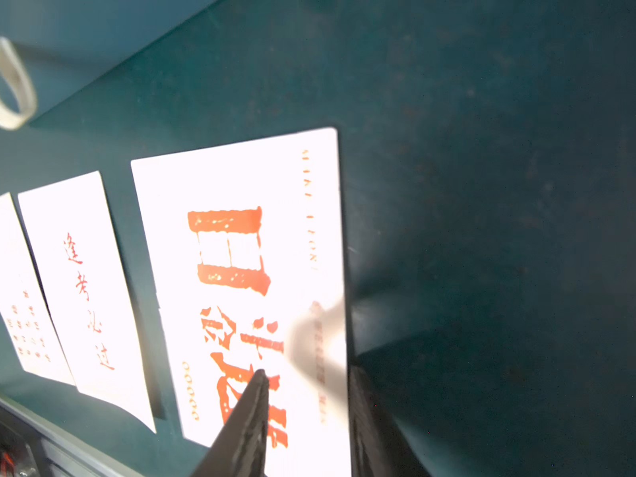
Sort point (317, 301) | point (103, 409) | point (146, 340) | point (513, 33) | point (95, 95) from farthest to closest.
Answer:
point (103, 409)
point (146, 340)
point (95, 95)
point (317, 301)
point (513, 33)

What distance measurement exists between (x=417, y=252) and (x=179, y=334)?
0.12 meters

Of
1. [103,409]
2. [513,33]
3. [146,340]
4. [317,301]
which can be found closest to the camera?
[513,33]

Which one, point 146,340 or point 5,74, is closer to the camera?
point 5,74

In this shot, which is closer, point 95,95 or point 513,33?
point 513,33

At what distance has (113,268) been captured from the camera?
145mm

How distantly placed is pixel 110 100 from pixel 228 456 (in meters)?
0.14

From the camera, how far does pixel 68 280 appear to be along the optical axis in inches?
6.58

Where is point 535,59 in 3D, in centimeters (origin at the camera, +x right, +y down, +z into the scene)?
(5.0, -3.9, 6.5)

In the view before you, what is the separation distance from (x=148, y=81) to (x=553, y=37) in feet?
0.44

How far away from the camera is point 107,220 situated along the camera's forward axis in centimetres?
13.8

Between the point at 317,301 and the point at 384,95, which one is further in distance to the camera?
the point at 317,301

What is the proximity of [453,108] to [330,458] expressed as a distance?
0.13 metres

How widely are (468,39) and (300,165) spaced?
54 millimetres

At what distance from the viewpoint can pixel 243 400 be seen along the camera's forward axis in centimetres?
7.6

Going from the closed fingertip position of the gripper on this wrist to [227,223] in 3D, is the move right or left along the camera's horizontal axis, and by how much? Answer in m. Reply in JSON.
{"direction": "left", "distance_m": 0.032}

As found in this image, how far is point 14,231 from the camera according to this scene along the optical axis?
0.602ft

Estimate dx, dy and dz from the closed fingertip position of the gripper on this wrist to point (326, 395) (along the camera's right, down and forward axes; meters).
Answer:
(0.008, 0.009, 0.012)

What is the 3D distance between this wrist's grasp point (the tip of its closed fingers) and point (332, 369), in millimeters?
14

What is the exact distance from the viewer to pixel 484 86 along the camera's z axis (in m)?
0.07

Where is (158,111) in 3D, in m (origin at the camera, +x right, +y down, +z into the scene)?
(-0.068, -0.051, 0.109)

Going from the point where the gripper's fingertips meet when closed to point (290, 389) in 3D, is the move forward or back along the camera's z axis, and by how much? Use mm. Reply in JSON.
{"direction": "forward", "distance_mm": 19}

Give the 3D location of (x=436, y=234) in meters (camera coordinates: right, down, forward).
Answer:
(0.035, -0.001, 0.082)

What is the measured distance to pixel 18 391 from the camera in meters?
0.25

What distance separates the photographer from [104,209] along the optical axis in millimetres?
137

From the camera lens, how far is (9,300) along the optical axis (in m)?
0.21

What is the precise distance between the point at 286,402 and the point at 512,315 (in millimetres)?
91
